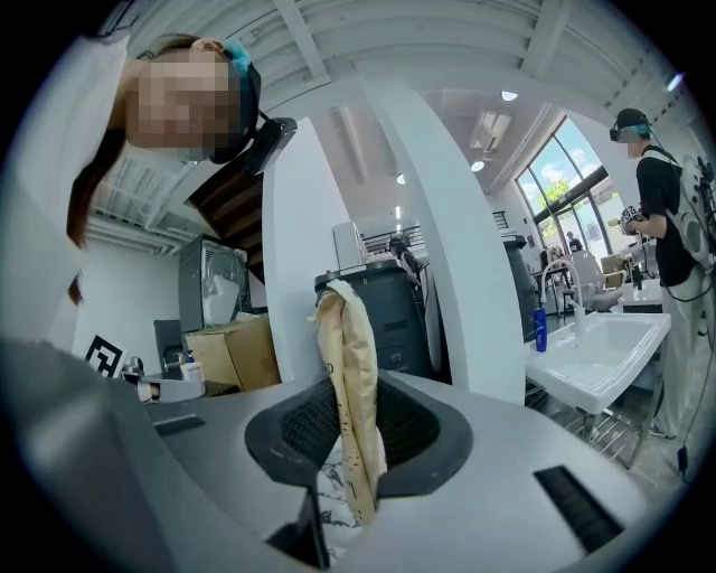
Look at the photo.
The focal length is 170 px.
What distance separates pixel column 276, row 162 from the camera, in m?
0.987

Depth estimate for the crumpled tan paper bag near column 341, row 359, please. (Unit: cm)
8.5

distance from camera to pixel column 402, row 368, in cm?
76.8

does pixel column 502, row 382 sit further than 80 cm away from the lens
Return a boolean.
false

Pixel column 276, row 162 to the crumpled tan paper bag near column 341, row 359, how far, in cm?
143.5

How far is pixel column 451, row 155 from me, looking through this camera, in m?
0.484

